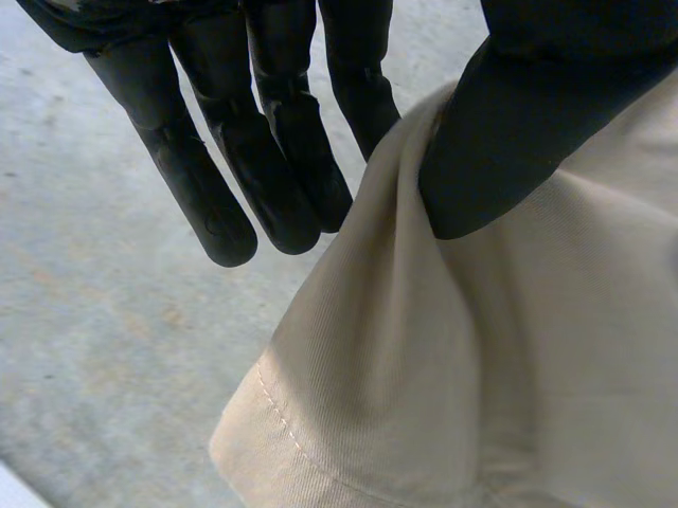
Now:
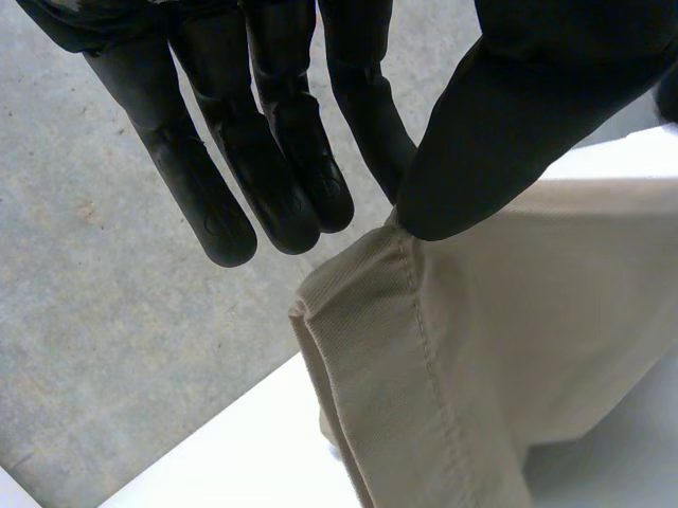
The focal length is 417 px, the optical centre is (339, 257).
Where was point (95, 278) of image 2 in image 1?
[191, 378]
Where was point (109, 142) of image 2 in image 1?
[183, 244]
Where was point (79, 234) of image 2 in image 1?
[170, 338]
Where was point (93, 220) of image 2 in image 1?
[181, 322]
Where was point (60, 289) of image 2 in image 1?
[161, 394]
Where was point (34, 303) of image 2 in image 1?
[140, 412]
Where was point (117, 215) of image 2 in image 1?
[201, 312]
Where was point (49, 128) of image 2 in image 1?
[129, 244]
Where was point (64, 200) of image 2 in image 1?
[152, 308]
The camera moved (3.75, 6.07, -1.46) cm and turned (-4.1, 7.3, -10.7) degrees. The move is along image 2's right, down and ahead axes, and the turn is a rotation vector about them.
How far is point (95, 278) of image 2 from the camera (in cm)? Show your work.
Same point in image 1: (191, 378)
Lens distortion: small
Without the rotation = (191, 378) rotated by (4.1, -7.3, 10.7) degrees = (113, 317)
Disparity in y = 317 - 278 = 39 px
Pixels from centre = 317 - 257 = 60 px
Depth = (focal length · move down - pixels from centre · move ahead) / disparity = (417 · 6.07 - 60 · (-1.46)) / 39 = (2531.19 - (-87.6)) / 39 = 2618.79 / 39 = 67.1 cm
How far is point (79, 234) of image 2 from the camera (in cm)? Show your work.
Same point in image 1: (170, 338)
Lens distortion: small
Without the rotation = (170, 338) rotated by (4.1, -7.3, 10.7) degrees = (96, 272)
Disparity in y = 272 - 234 = 38 px
Pixels from centre = 272 - 257 = 15 px
Depth = (focal length · move down - pixels from centre · move ahead) / disparity = (417 · 6.07 - 15 · (-1.46)) / 38 = (2531.19 - (-21.9)) / 38 = 2553.09 / 38 = 67.2 cm
